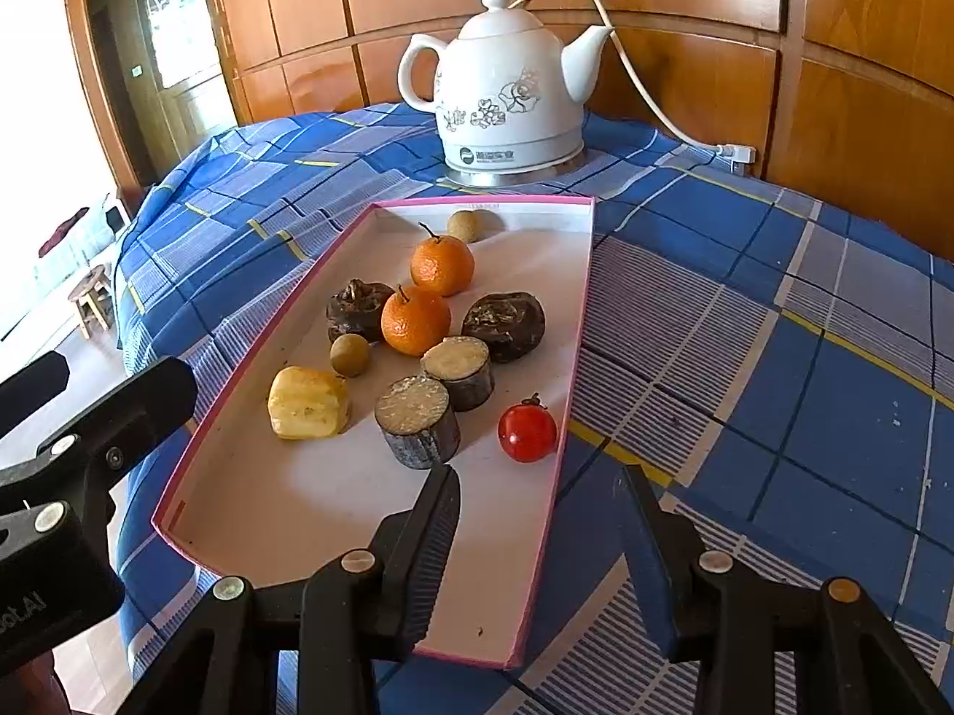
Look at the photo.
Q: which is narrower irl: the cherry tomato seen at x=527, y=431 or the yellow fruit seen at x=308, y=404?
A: the cherry tomato
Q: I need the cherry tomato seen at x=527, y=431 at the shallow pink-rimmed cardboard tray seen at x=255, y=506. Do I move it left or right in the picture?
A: left
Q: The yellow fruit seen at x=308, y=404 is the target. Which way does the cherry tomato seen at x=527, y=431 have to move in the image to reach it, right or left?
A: left
